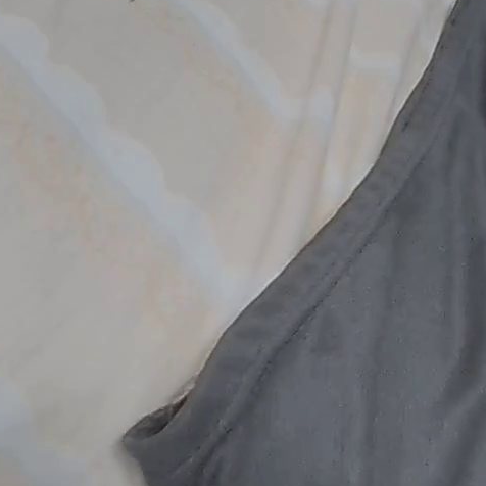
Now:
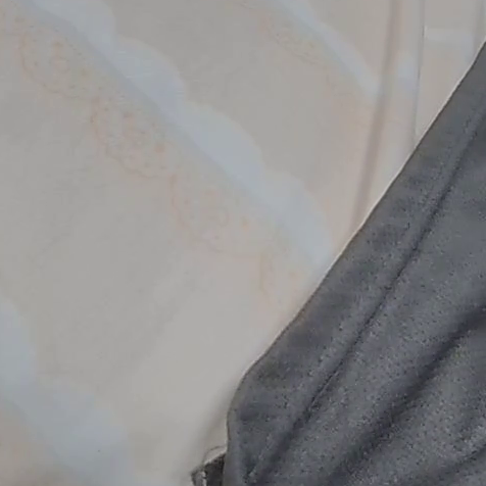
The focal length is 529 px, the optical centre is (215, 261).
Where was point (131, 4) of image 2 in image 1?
[66, 30]
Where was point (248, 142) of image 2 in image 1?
[156, 166]
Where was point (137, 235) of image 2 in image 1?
[50, 246]
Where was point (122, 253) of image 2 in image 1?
[36, 262]
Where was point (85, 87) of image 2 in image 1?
[17, 111]
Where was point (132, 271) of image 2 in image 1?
[43, 277]
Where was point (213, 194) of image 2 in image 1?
[119, 213]
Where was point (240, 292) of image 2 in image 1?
[133, 298]
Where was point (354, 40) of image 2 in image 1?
[273, 66]
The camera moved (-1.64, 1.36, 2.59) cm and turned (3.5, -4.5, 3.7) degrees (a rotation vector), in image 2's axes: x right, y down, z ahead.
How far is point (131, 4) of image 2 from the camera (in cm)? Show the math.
Same point in image 1: (66, 30)
Lens distortion: too large to triangulate
Depth ≈ 15.6 cm
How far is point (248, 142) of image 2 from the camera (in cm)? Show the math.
Same point in image 1: (156, 166)
Lens distortion: small
With the camera's turn undone = (156, 166) rotated by (-3.5, 4.5, -3.7) degrees = (193, 202)
Shift in y = 202 − 142 = 60 px
Pixels from centre = 202 − 261 = -59 px
Depth = (focal length × move down − pixels from centre × move ahead) ÷ shift = (529 × 1.36 − (-59) × 2.59) ÷ 60 = (719.44 − (-152.81)) ÷ 60 = 872.25 ÷ 60 = 14.5 cm
